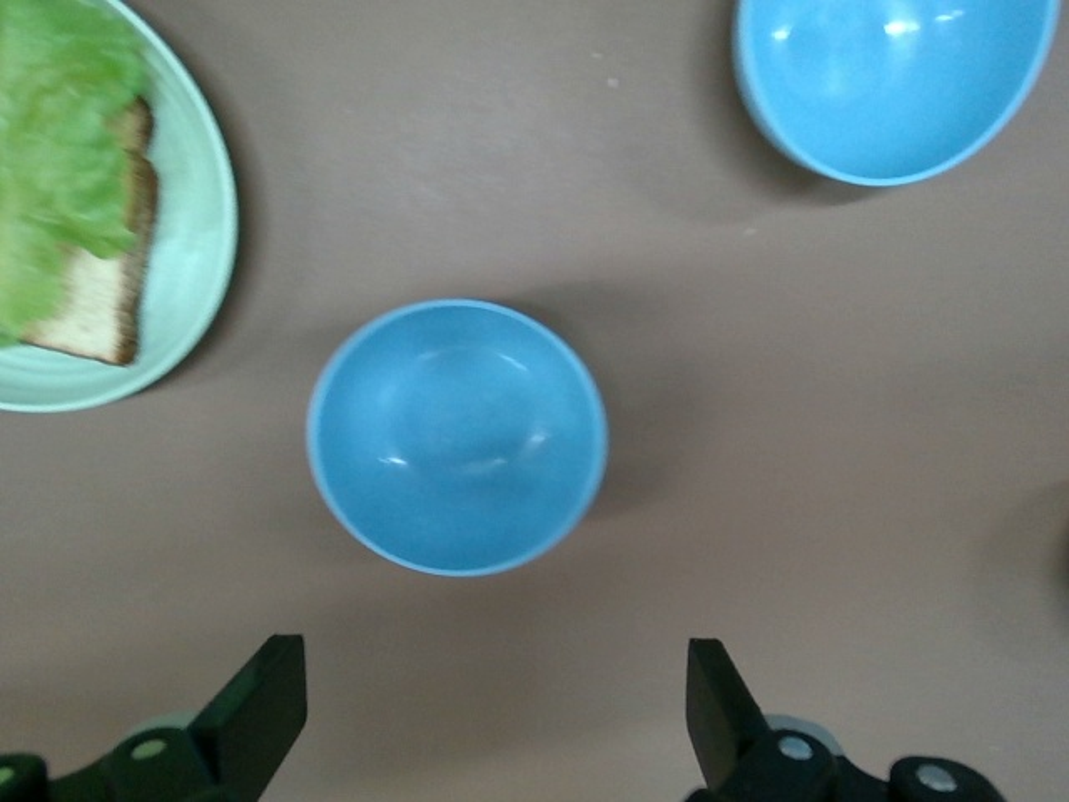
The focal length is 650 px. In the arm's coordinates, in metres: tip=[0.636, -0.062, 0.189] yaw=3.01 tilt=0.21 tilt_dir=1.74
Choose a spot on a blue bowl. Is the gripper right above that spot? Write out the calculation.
Blue bowl: at (458, 433)
Spot straight below the gripper: (496, 428)
Error right in the image ~ -0.020 m
Error up in the image ~ -0.002 m
Image right, in the arm's axes = (cos(yaw), sin(yaw)) = (cos(3.01), sin(3.01)) = (-0.991, 0.131)
Image up, in the arm's axes = (-sin(yaw), cos(yaw)) = (-0.131, -0.991)
Move = error right * image right + error up * image up = -0.020 * (-0.991, 0.131) + (-0.002) * (-0.131, -0.991) = (0.020, -0.001) m
Target = tip + move = (0.636, -0.062) + (0.020, -0.001) = (0.656, -0.063) m
Distance to move = sqrt(0.020**2 + (-0.001)**2) = 0.02002 m
Lined up (within 0.02 m)? 0.02002 >= 0.02, so no
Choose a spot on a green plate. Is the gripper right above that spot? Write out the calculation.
Green plate: at (194, 243)
Spot straight below the gripper: (496, 428)
Error right in the image ~ -0.141 m
Error up in the image ~ 0.098 m
Image right, in the arm's axes = (cos(yaw), sin(yaw)) = (cos(3.01), sin(3.01)) = (-0.991, 0.131)
Image up, in the arm's axes = (-sin(yaw), cos(yaw)) = (-0.131, -0.991)
Move = error right * image right + error up * image up = -0.141 * (-0.991, 0.131) + 0.098 * (-0.131, -0.991) = (0.127, -0.116) m
Target = tip + move = (0.636, -0.062) + (0.127, -0.116) = (0.763, -0.178) m
Distance to move = sqrt(0.127**2 + (-0.116)**2) = 0.172 m
Lined up (within 0.02 m)? 0.172 >= 0.02, so no
